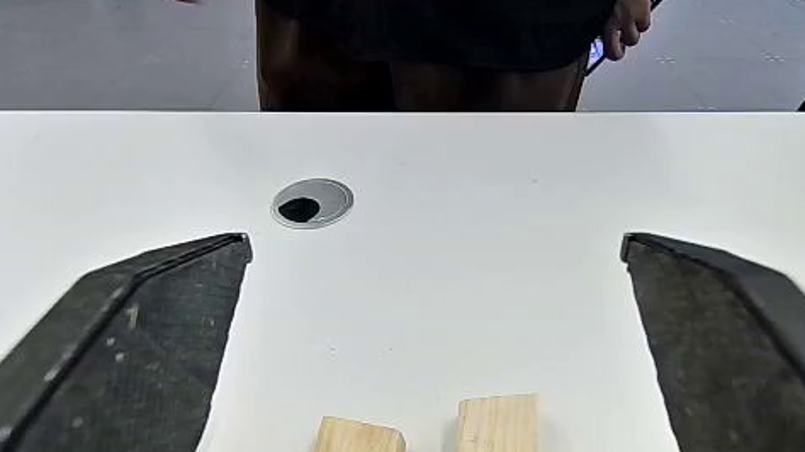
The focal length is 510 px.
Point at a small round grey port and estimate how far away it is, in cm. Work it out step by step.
Location: (313, 203)
Edges: (274, 203), (352, 203)
Size in the image = 352 - 274 = 78 px
Physical size: about 5.2 cm
Depth = focal length * physical size / size in the image = 510 * 5.2 / 78 = 34.0 cm
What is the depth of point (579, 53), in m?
0.562
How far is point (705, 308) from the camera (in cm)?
7.3
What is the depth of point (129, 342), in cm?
6.6
